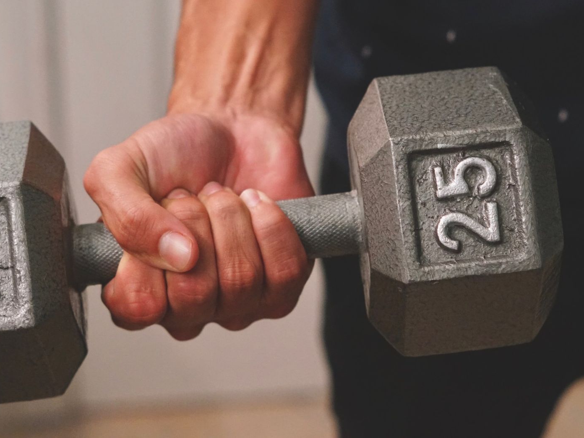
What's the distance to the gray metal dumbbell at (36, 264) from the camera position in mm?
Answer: About 453 mm.
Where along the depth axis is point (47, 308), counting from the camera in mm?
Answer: Roughly 455 mm from the viewpoint.
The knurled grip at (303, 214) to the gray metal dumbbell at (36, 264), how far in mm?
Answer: The distance is about 115 mm.
